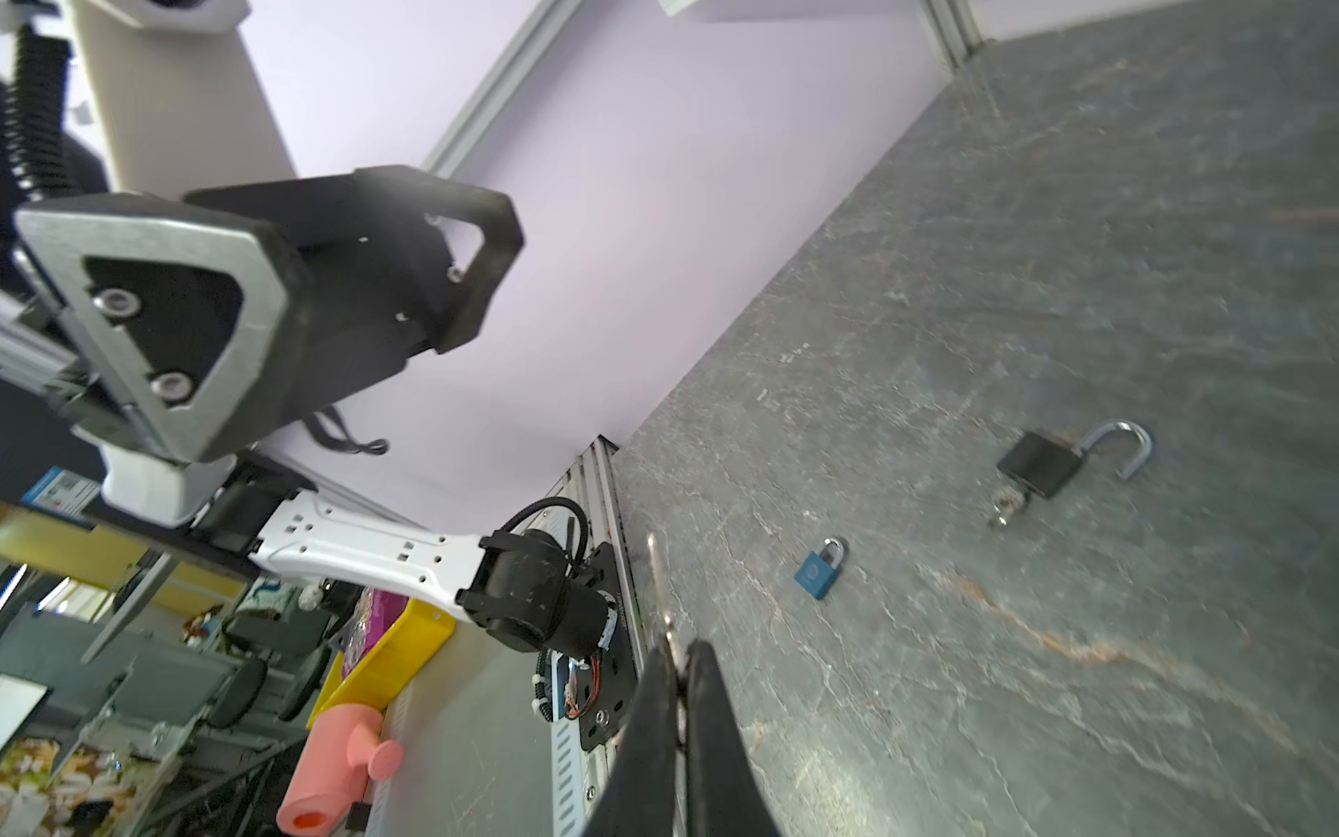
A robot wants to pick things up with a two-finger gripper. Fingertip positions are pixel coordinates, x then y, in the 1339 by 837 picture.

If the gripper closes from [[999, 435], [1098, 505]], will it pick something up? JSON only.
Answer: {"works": true}

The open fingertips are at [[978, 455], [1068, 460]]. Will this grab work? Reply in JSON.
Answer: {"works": false, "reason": "finger_hits_object"}

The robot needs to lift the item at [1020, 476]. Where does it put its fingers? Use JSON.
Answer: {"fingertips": [[1010, 500], [1080, 425]]}

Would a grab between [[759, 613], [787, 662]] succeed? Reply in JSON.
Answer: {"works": false, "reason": "misses"}

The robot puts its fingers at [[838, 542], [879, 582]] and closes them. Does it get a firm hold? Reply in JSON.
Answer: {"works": false, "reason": "misses"}

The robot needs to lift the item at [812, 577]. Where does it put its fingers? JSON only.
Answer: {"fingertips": [[799, 548], [847, 606]]}

